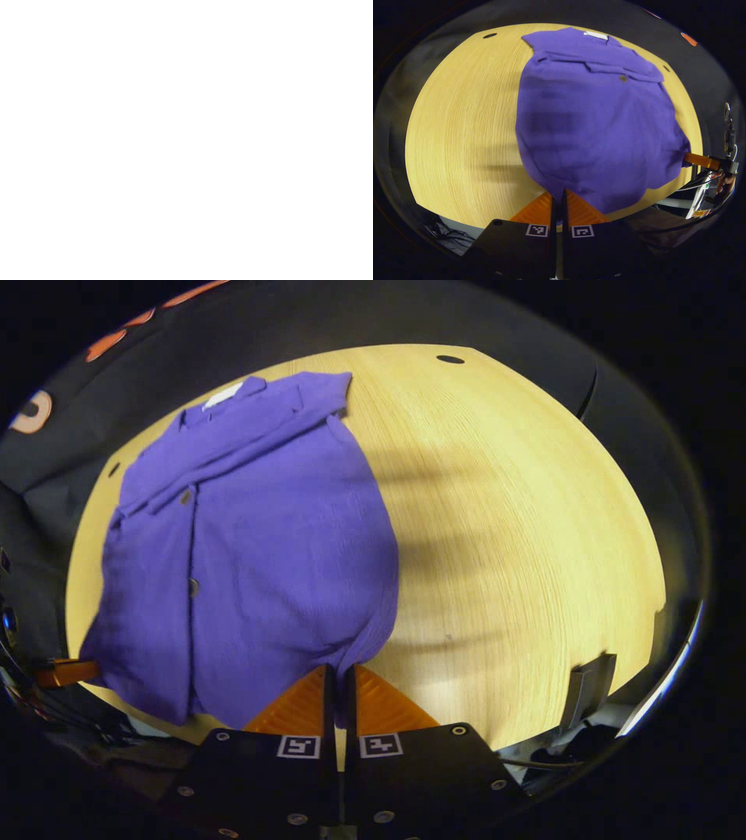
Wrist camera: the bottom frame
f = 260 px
In this picture, how far from the camera is the collar at (256, 397)?

12 inches.

What distance is point (279, 474) from the camera at?

9 inches.

Distance of point (260, 678) from the lens?

6 inches.

If I drew a straight line from the collar at (256, 397) to point (524, 618), how long would it be?

19 inches.

How far away from the viewer does point (378, 708) sit?

4 inches.

how far between point (279, 474) and point (260, 678)

8 inches.

